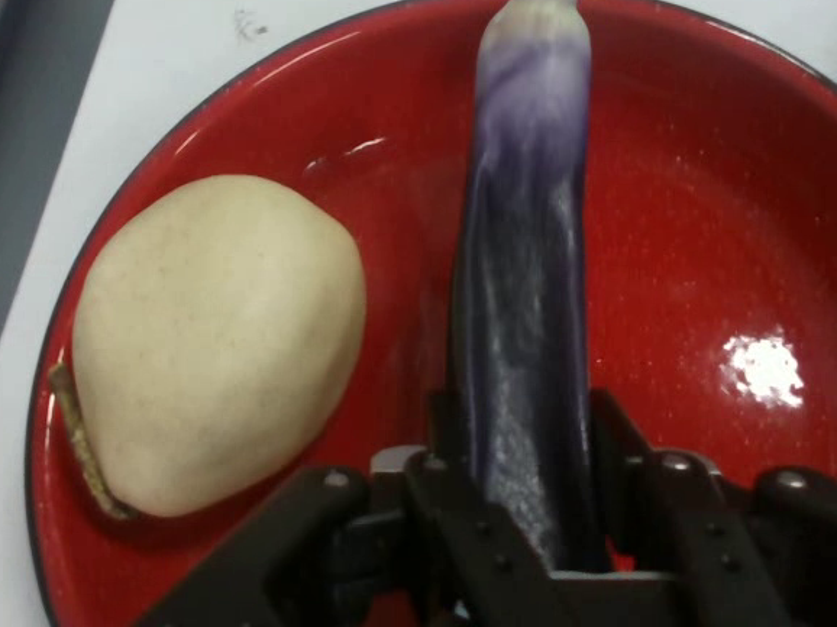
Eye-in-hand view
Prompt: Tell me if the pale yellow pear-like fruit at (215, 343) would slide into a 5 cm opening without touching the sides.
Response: no

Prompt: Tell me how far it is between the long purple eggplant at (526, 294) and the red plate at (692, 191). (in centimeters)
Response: 11.2 cm

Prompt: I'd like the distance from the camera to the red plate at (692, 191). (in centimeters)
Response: 25.9 cm

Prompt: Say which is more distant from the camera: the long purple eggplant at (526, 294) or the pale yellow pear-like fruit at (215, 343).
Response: the pale yellow pear-like fruit

